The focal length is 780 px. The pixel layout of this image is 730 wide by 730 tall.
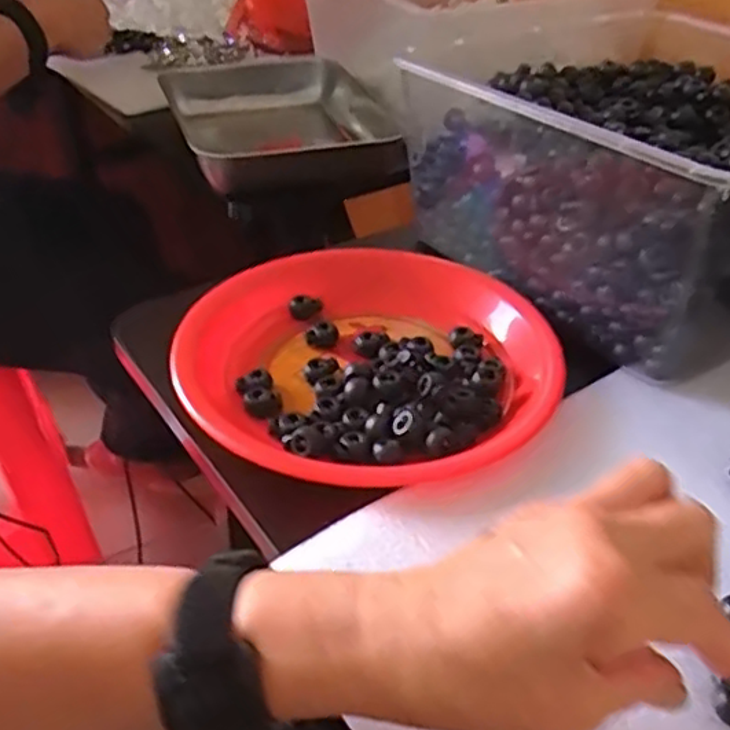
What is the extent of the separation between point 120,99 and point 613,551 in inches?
34.77

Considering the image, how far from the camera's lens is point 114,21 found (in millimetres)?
1032

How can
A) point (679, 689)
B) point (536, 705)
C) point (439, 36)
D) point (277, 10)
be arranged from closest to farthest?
point (536, 705) → point (679, 689) → point (439, 36) → point (277, 10)

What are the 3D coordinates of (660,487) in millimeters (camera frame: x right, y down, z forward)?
(111, 46, 291)

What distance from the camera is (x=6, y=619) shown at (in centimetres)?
26.7

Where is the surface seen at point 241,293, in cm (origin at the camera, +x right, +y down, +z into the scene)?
(-8.3, -4.8, 52.4)

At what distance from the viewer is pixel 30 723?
268 mm

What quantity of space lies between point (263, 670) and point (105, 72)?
866mm

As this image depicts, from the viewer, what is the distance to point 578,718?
0.817 feet

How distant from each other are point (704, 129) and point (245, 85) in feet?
1.723

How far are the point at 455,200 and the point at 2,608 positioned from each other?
16.17 inches

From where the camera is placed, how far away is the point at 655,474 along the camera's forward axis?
0.969 ft

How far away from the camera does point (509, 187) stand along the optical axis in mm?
510

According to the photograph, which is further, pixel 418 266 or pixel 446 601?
pixel 418 266

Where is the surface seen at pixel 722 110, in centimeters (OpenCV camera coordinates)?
(26.0, -18.5, 56.3)

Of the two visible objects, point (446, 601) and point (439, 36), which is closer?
point (446, 601)

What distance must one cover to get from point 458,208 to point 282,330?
0.161 meters

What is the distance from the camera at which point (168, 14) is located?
1059 millimetres

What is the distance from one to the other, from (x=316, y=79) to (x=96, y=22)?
285mm

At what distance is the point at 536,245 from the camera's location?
50.6cm

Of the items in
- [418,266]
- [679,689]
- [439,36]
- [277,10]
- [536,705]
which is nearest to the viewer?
[536,705]

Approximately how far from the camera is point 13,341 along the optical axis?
1063 mm

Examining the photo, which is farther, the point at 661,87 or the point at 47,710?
the point at 661,87
